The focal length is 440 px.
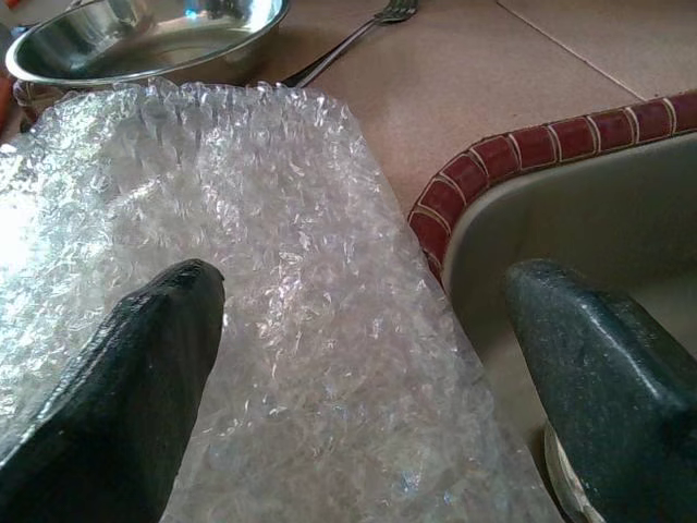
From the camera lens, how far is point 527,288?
3.45 inches

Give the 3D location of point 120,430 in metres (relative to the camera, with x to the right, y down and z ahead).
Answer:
(-0.030, 0.023, 0.057)

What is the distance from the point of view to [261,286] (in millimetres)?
115

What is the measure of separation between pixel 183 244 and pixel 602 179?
193mm

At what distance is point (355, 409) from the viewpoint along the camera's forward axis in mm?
91

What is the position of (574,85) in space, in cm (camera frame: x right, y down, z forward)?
(12.2, -9.1, 23.2)

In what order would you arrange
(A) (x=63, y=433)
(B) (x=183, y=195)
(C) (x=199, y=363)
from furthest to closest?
(B) (x=183, y=195) > (C) (x=199, y=363) > (A) (x=63, y=433)

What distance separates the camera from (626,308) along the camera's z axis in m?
0.067

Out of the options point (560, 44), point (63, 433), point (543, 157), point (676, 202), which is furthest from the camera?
point (560, 44)

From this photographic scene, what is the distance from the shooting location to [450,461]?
0.087 metres

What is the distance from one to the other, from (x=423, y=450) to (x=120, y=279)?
3.51 inches

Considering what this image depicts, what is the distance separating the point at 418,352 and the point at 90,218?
10.5cm

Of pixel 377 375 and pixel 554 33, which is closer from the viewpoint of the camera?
pixel 377 375

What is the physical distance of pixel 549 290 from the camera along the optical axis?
0.262 feet

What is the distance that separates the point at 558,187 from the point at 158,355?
7.72 inches

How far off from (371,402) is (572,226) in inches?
7.08

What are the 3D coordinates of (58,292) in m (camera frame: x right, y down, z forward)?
(-0.079, 0.010, 0.118)

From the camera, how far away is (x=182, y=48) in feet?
1.044

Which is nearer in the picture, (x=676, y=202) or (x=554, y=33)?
(x=676, y=202)

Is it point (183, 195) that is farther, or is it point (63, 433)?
point (183, 195)

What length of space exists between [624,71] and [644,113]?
0.157 ft

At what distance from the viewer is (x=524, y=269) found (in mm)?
91

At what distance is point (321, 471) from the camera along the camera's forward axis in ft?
0.276
